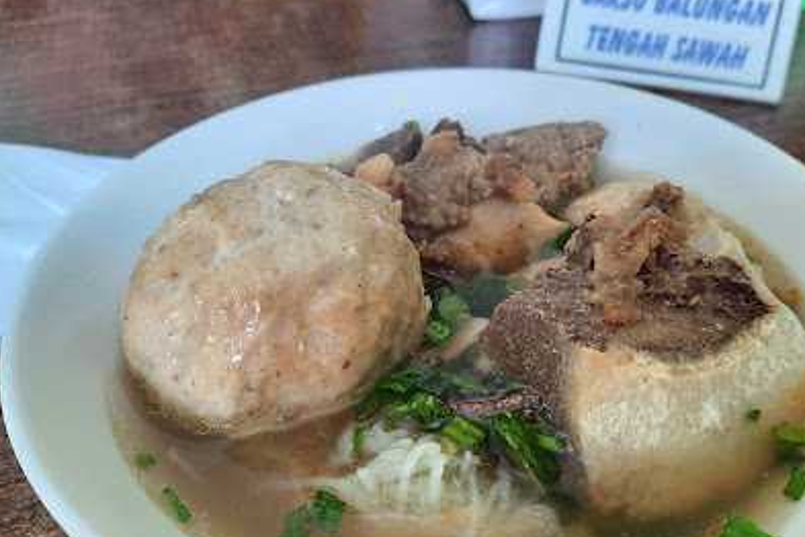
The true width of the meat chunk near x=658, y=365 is 6.4 centimeters.
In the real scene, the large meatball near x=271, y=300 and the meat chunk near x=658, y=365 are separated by 8.6 centimeters, point to point.
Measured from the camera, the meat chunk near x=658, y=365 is 33.5 centimeters away.
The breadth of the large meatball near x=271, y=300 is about 6.7 centimeters.
